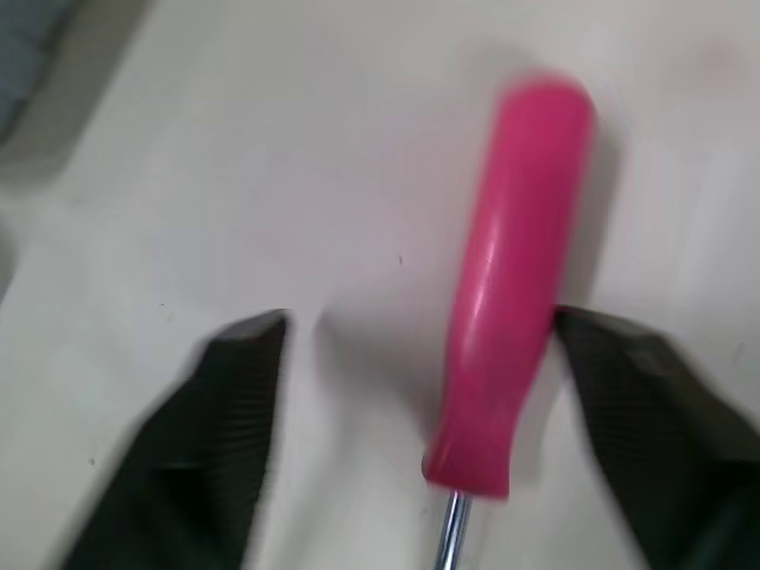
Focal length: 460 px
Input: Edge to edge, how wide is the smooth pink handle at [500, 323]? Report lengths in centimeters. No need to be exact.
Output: About 2 centimeters across.
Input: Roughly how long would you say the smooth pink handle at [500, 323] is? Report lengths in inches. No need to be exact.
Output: Around 3 inches long.
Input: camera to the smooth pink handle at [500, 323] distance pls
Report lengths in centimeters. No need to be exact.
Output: Looks like 9 centimeters.
